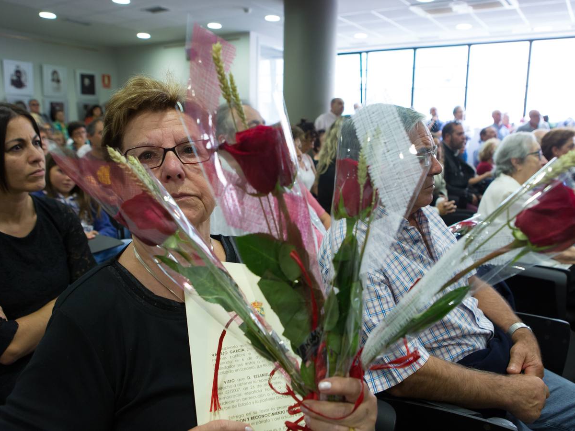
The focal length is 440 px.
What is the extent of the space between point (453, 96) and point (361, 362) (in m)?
11.3

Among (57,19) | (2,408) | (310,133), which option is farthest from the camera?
(57,19)

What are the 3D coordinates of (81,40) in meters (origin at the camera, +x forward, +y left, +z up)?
(11.09, 5.07, 4.32)

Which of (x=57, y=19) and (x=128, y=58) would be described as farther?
(x=128, y=58)

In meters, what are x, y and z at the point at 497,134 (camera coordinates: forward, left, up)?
(9.00, -4.38, 1.69)

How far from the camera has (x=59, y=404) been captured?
31.7 inches

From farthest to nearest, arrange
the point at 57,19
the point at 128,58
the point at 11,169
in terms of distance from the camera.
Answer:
the point at 128,58 > the point at 57,19 > the point at 11,169

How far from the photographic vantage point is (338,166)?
63 centimetres

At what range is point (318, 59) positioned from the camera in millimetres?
6806

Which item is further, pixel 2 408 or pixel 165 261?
pixel 2 408

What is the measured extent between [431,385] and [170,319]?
0.70m

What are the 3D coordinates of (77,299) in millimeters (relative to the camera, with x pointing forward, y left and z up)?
(886, 412, -165)

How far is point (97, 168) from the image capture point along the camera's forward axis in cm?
70

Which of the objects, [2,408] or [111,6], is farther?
[111,6]

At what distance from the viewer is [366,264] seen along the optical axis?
1.93 ft

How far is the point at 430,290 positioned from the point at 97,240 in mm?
2188

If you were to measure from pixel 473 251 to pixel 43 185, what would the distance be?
1.69 meters

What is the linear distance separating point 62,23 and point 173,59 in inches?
100

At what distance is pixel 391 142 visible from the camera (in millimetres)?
583

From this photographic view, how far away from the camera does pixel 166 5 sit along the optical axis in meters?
7.40

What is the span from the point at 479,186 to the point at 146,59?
30.8 feet

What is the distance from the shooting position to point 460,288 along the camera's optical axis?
1.88ft

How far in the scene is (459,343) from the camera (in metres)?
1.33
